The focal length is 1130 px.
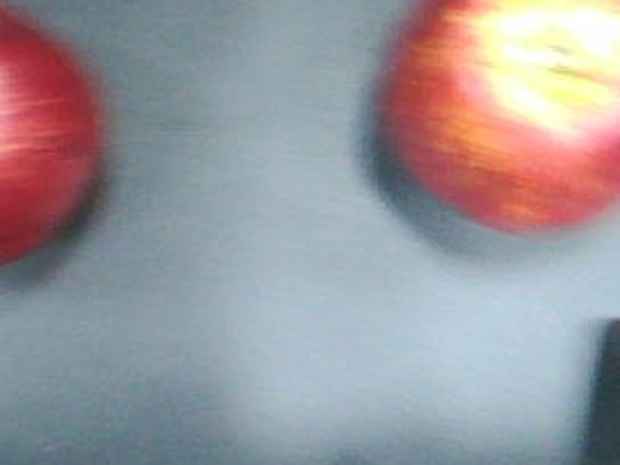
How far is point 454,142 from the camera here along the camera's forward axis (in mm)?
268

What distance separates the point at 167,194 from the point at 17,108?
0.265 ft

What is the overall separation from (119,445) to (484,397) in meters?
0.102

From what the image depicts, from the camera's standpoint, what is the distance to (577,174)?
0.260 m

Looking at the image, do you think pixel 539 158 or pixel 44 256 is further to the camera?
pixel 44 256

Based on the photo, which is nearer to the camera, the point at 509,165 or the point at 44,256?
the point at 509,165

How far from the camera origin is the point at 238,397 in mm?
325

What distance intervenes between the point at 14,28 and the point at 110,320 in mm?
100

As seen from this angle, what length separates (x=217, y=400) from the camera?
32.5 cm

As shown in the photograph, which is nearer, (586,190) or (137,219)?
(586,190)

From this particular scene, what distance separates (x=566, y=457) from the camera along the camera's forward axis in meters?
0.324

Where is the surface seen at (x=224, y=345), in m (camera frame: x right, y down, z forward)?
(-0.024, 0.032, 0.326)

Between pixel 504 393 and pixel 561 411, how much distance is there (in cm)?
1.6

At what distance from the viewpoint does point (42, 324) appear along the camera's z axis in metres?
0.325

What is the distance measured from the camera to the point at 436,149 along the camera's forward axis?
0.274 meters

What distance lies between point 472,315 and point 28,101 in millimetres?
141

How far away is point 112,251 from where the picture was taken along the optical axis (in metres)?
0.326

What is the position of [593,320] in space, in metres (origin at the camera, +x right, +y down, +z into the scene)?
(0.077, 0.024, 0.326)

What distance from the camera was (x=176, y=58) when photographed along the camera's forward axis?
329mm

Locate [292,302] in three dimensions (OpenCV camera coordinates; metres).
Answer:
(-0.005, 0.020, 0.326)

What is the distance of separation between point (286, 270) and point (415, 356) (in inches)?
1.69
